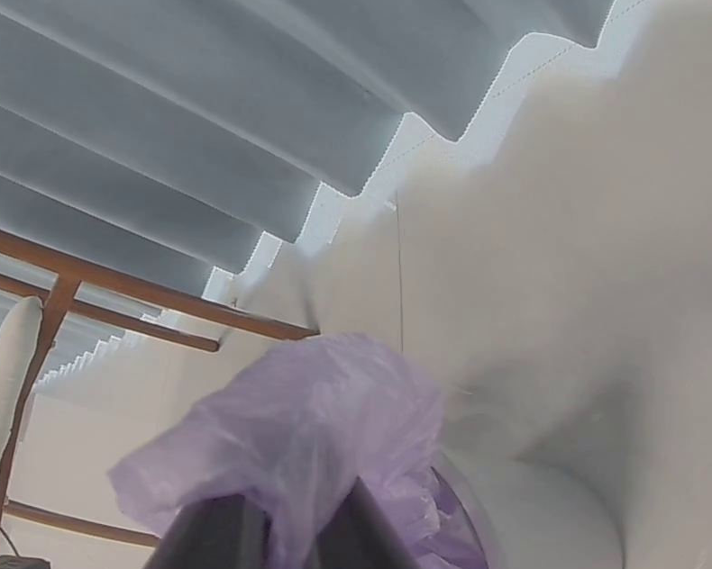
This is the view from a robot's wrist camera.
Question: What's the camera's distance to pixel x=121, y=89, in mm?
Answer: About 580 millimeters.

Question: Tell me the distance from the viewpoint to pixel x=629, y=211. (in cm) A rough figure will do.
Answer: About 43 centimeters.

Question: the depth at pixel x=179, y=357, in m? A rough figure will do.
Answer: About 1.10 meters.

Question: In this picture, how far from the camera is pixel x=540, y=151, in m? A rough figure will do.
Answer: About 0.53 meters.

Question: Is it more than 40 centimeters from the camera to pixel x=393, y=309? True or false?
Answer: True.

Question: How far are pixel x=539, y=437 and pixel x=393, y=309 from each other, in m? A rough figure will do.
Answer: About 0.27 meters.

